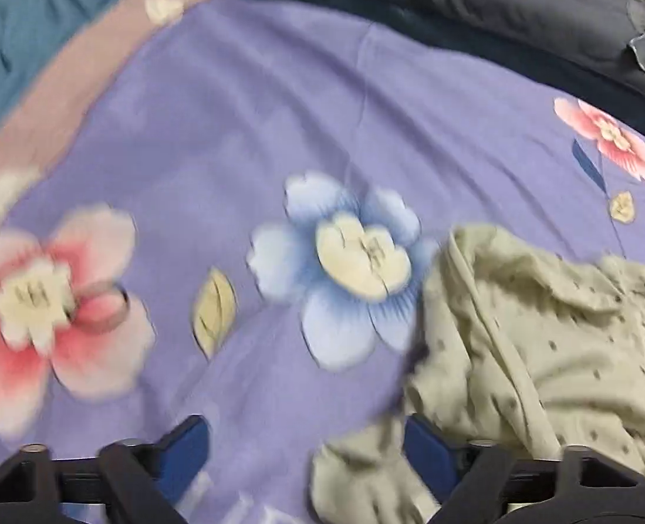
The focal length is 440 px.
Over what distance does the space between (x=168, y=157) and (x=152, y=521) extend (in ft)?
0.930

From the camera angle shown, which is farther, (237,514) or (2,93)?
(2,93)

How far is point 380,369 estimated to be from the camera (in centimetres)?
23.9

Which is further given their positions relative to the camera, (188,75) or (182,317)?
(188,75)

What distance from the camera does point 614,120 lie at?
0.454 m

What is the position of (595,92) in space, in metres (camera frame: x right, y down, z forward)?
(0.488, -0.323, 0.649)

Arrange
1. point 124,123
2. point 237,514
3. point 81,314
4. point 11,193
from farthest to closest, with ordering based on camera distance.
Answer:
1. point 124,123
2. point 11,193
3. point 81,314
4. point 237,514

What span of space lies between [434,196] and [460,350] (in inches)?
4.87

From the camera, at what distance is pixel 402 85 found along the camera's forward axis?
0.387m

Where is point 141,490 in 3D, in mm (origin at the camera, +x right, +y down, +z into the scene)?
(-36, 44, 74)

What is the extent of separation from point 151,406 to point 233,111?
23.4 centimetres

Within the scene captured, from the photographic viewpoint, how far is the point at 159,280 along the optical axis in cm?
25.1

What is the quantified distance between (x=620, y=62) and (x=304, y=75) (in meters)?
0.588

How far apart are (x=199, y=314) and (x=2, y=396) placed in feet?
0.412

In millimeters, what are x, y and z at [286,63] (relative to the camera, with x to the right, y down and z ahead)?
(-32, -186, 384)

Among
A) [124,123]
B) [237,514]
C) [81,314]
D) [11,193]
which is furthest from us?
[124,123]

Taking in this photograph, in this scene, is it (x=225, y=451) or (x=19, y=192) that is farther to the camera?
(x=19, y=192)

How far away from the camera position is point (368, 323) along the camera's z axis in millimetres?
250

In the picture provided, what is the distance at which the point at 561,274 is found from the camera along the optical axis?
0.266 metres

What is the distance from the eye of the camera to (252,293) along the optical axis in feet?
0.834

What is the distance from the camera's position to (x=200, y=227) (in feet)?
0.903

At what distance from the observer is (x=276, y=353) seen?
9.25 inches

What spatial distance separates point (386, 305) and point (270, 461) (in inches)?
4.35
